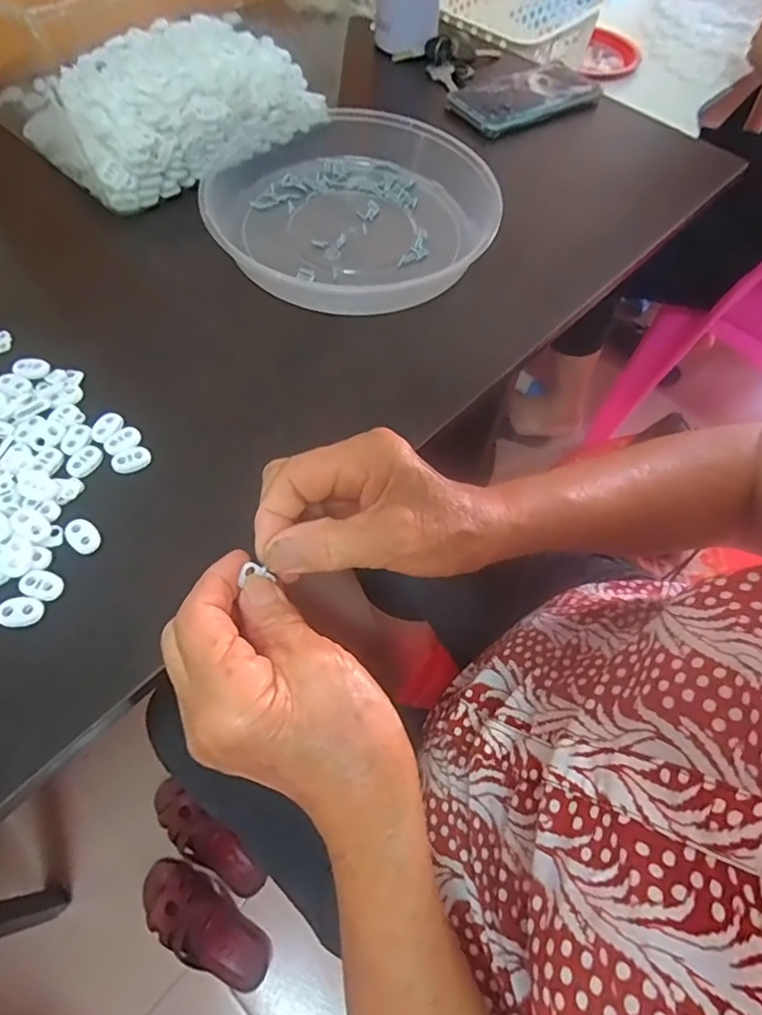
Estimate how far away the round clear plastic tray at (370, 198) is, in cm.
44.6
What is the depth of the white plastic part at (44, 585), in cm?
29.5
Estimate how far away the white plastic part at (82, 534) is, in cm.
30.9
